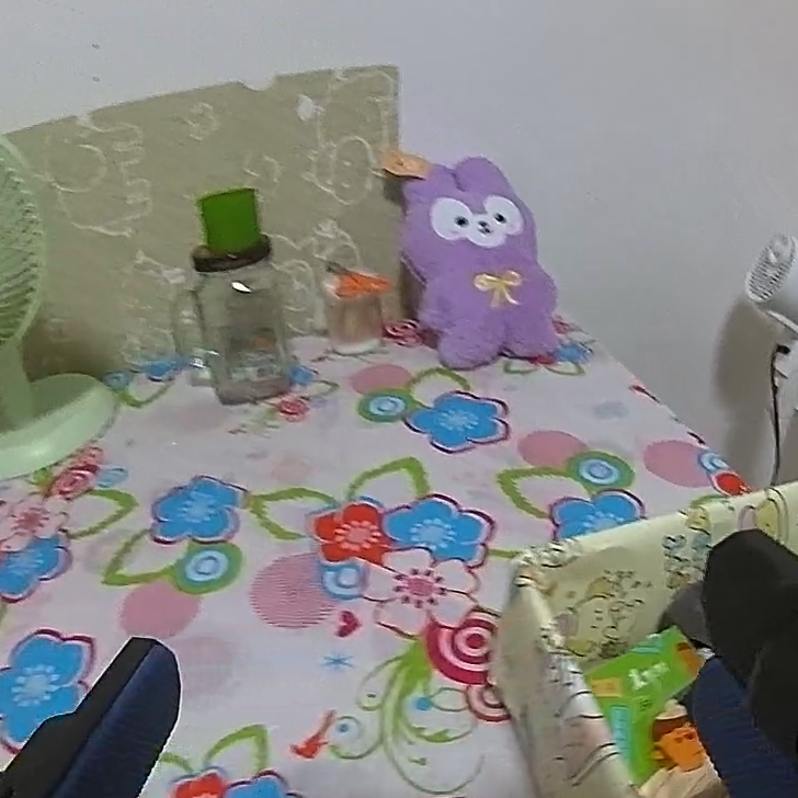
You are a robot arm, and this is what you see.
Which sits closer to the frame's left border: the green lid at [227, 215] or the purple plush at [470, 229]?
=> the green lid
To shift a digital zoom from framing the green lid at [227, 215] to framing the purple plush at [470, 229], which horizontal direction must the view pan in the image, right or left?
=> right
